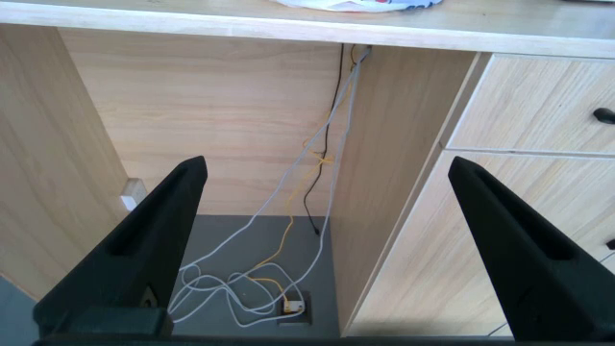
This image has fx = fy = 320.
I'm trying to figure out how much farther back the spot at (265,174) is than the spot at (347,53). Any idea? [inches] Format: JSON
Answer:
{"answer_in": 12.8}
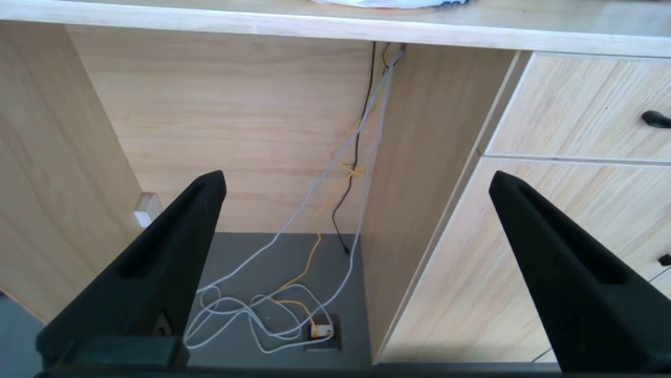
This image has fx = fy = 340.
I'm trying to figure out how much farther back the spot at (237,310) is than the spot at (527,211). Any idea? [inches] Format: JSON
Answer:
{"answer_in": 39.8}
